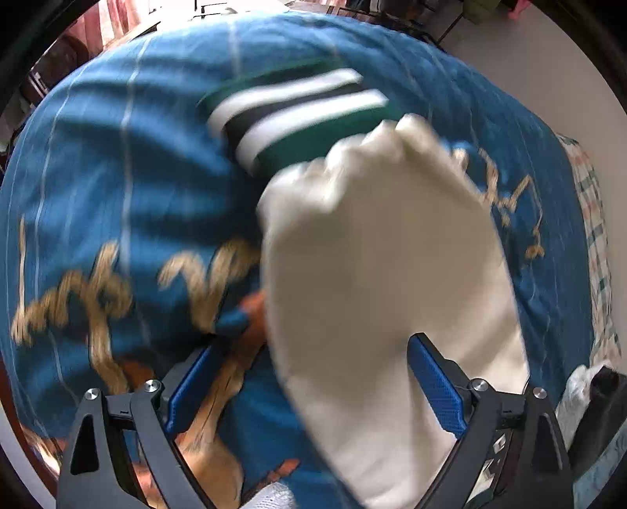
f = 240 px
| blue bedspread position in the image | x=118, y=176 |
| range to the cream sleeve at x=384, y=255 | 103mm. |
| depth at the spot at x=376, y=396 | 99mm. |
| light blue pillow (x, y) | No light blue pillow in this image. |
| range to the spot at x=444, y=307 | 115mm. |
